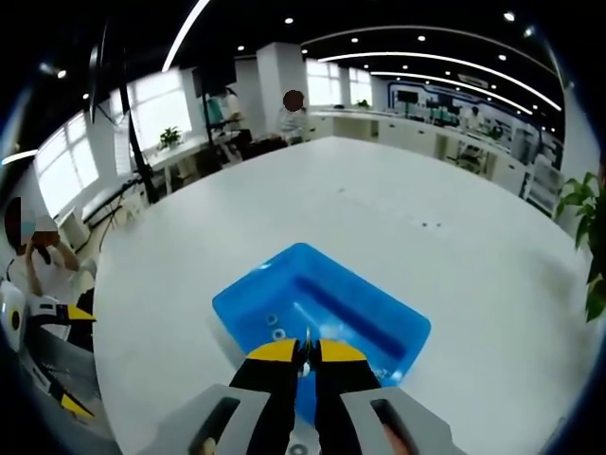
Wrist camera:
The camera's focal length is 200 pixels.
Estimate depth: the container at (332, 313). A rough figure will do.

Approximately 21cm.

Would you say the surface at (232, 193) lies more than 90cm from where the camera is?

Nope.

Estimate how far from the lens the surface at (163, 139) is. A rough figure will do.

Approximately 208cm.

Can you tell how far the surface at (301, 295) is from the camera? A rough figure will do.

Approximately 23cm.

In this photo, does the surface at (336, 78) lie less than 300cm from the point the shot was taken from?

Nope.

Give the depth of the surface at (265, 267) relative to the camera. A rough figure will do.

Approximately 20cm.

